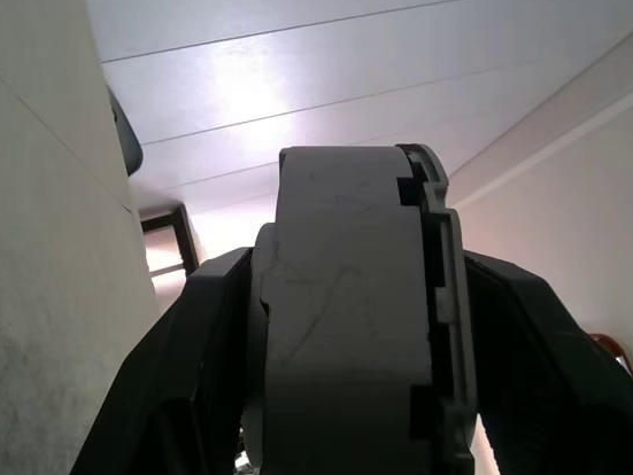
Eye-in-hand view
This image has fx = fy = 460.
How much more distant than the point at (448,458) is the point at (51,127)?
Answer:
about 241 mm
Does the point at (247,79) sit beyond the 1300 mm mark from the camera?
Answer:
no
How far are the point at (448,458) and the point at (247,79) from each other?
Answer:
about 1029 mm
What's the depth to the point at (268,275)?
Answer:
about 81 mm
